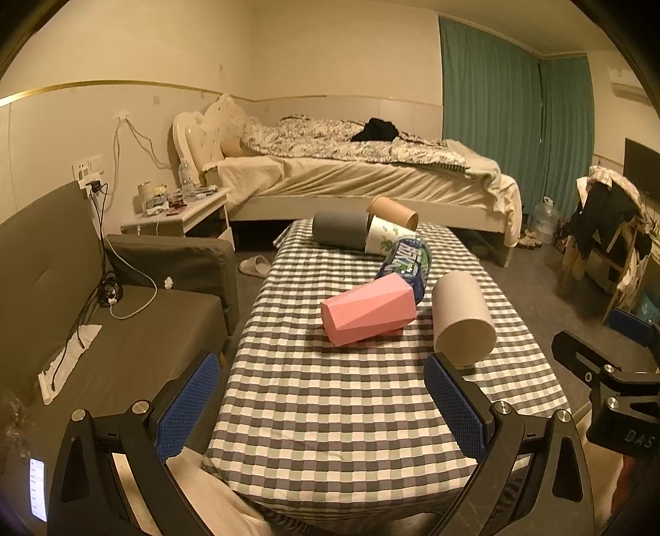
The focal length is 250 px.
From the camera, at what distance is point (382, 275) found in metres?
0.304

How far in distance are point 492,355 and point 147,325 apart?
754mm

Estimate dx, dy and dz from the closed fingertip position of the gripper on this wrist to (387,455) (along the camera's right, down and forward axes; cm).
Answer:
(5.5, 10.7, 3.7)

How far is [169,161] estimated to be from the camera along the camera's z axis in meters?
1.143

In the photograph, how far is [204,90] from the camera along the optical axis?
50.77 inches

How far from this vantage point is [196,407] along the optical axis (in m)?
0.082

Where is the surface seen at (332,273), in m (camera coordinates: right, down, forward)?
(0.019, -0.014, 0.401)

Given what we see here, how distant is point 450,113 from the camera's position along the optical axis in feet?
6.828

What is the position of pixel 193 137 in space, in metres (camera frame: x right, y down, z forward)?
(-0.737, -0.845, 1.162)

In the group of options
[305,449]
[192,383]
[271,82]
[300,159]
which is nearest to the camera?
[192,383]

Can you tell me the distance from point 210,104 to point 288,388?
79.04 inches

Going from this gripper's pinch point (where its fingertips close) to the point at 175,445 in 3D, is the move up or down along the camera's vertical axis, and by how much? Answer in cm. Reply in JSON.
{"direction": "down", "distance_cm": 2.1}

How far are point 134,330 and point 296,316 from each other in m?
0.536

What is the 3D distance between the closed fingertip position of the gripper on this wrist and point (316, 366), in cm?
13.1

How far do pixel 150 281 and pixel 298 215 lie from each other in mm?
855

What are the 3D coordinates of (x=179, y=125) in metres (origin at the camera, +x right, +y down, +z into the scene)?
(-0.784, -0.874, 1.050)

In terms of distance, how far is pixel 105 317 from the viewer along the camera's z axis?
0.578m

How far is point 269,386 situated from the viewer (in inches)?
9.04

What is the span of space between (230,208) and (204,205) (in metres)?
0.325

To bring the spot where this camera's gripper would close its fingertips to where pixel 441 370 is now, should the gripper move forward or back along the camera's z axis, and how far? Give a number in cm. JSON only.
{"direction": "back", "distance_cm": 3.8}

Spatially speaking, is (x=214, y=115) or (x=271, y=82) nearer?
(x=214, y=115)

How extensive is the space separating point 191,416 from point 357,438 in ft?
0.510

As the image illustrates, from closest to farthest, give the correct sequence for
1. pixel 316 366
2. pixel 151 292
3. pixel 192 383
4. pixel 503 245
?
pixel 192 383 → pixel 316 366 → pixel 151 292 → pixel 503 245

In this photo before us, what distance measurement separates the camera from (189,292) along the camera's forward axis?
703 millimetres

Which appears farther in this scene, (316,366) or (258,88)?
(258,88)

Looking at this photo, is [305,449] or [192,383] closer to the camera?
[192,383]

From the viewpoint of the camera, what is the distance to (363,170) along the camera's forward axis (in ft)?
3.971
